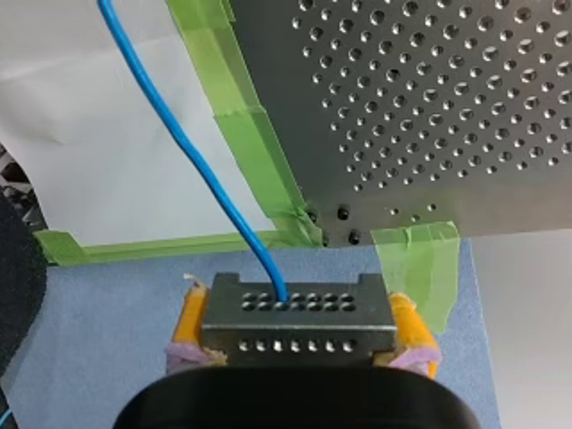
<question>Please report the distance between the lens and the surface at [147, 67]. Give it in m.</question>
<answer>Around 0.405 meters.</answer>
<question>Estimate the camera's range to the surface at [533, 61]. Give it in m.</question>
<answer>Roughly 0.329 meters.</answer>
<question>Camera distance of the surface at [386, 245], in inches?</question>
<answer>I'd say 18.6 inches.</answer>
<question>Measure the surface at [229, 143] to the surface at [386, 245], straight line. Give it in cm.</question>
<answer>approx 16.3 centimeters</answer>
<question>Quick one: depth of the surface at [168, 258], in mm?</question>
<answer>Roughly 653 millimeters.</answer>
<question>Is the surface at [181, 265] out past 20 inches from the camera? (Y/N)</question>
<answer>Y</answer>
